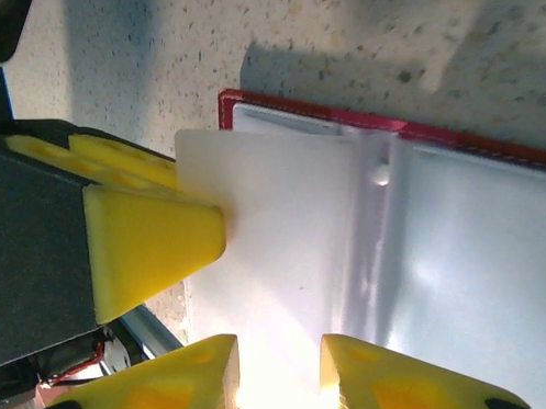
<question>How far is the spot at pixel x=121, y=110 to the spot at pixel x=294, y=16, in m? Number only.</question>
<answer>0.167</answer>
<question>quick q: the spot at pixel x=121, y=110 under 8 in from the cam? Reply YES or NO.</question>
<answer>NO.</answer>
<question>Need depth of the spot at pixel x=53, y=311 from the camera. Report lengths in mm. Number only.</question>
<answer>106</answer>
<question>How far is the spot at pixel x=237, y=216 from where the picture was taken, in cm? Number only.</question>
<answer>15.2</answer>
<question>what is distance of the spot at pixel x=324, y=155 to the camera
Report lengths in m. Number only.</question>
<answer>0.134</answer>
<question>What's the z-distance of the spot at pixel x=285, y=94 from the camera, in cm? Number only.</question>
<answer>15.5</answer>
